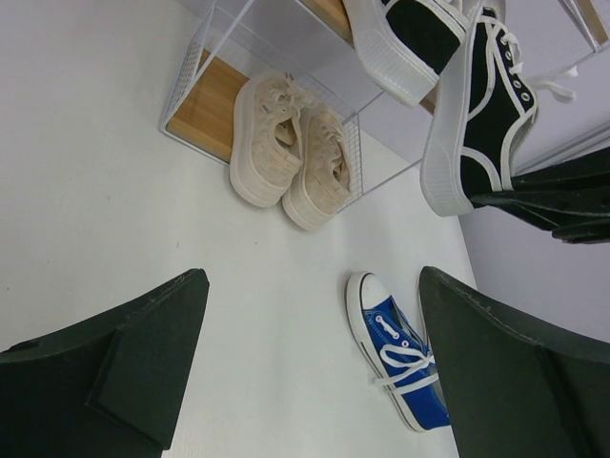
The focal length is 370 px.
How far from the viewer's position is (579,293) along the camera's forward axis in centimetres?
79.5

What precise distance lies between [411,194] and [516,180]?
55.9 cm

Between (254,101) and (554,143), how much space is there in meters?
0.776

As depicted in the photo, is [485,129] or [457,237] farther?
[457,237]

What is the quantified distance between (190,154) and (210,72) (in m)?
0.162

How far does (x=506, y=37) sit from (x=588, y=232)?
197 mm

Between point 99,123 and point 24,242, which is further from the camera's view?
point 99,123

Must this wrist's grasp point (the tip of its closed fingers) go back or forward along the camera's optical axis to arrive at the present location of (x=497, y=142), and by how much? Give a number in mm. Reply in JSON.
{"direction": "forward", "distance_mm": 185}

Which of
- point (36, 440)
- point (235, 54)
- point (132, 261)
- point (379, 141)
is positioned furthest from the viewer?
point (379, 141)

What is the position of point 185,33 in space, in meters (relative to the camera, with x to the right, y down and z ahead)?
(-0.198, -0.311, 0.587)

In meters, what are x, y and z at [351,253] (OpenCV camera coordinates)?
(0.070, 0.040, 0.630)

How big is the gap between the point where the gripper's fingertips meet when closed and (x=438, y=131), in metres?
0.272

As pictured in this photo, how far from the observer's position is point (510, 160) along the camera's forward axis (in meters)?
0.336

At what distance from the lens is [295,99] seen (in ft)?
1.805

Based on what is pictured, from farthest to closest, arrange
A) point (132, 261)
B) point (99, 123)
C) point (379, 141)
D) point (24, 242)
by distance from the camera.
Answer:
point (379, 141) > point (99, 123) > point (132, 261) > point (24, 242)

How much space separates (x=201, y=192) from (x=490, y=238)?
81.2 cm

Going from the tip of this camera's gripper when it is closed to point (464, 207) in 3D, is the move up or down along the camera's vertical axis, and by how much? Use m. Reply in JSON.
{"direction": "up", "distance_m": 0.041}

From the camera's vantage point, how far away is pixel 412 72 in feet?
1.049

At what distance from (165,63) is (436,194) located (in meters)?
0.423

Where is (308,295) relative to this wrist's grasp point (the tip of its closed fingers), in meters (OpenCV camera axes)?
(-0.003, 0.073, 0.376)

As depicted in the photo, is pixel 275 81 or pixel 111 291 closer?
pixel 111 291

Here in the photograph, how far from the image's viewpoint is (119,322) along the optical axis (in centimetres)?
9.0

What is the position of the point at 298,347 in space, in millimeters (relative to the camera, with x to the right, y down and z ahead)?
(-14, 151, 477)

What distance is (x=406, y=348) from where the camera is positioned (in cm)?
52.6

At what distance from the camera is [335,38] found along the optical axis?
2.183 feet

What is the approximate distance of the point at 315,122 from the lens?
598mm

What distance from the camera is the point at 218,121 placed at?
0.535 m
